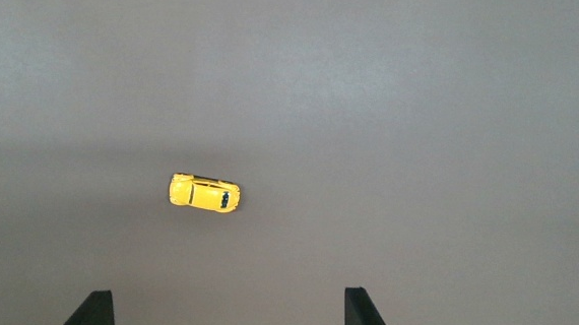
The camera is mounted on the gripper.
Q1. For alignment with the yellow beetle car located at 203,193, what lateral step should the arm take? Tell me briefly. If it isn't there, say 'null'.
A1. Best guess: 62 mm left.

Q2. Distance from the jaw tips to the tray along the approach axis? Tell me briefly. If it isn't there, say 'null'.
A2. null

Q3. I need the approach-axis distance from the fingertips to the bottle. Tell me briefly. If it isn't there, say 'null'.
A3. null

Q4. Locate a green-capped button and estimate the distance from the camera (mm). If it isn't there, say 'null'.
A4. null

